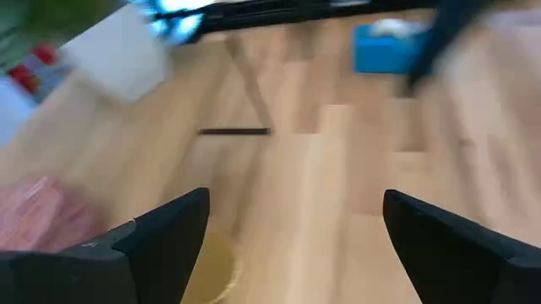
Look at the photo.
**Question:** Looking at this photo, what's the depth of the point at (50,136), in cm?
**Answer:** I'd estimate 53.6 cm.

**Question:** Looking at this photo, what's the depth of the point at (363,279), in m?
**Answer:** Estimated at 0.259 m.

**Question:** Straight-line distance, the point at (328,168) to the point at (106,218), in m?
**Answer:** I'd say 0.311 m.

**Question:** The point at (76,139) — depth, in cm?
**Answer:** I'd estimate 50.5 cm.

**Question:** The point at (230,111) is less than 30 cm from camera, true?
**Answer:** no

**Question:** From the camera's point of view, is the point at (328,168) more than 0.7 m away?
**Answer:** no

